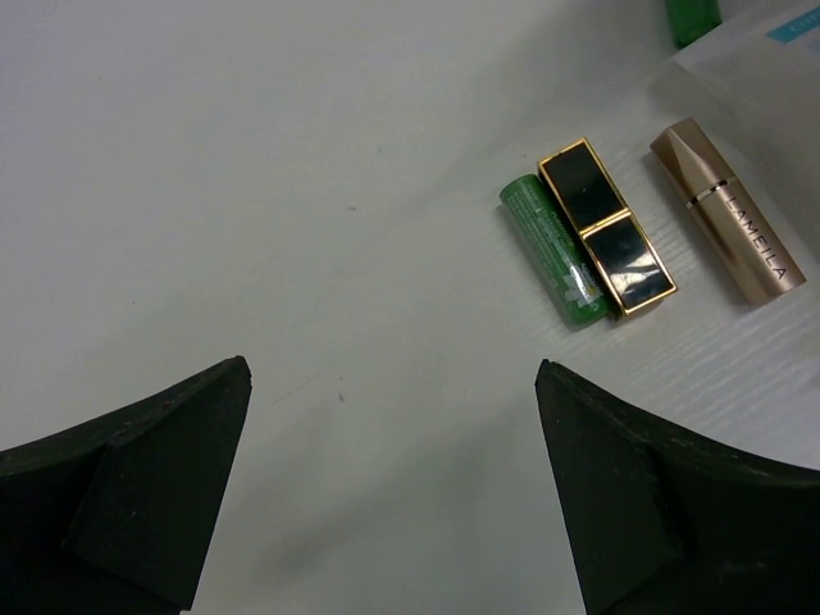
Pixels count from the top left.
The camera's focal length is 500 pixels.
How far are the rose-gold lipstick tube seen at (721, 205) and the green tube seen at (579, 300) from each other?
=> 6.6 cm
How much does the green tube seen at (579, 300) measure along its longest side?
=> 6.9 cm
Does the green tube seen at (579, 300) fit in 4 cm of space side to side?
=> Yes
